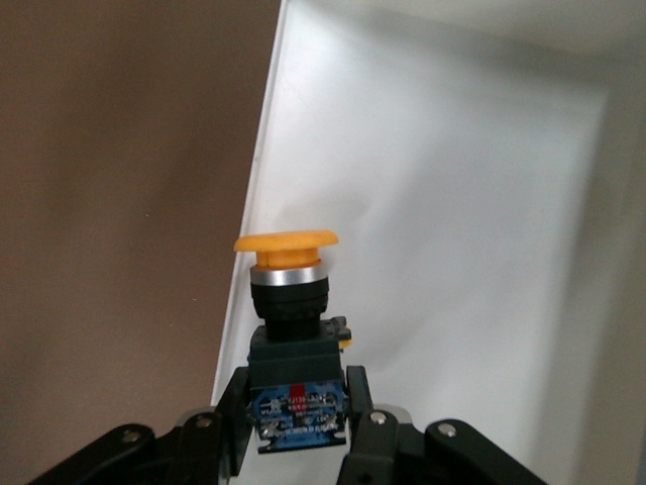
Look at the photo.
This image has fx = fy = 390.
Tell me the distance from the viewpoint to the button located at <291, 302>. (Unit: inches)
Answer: About 5.8 inches.
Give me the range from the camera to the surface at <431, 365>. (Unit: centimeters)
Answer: 24.1 centimeters or so.
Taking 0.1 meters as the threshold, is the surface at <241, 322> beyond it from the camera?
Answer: Yep
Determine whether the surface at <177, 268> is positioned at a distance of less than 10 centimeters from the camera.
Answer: Nope
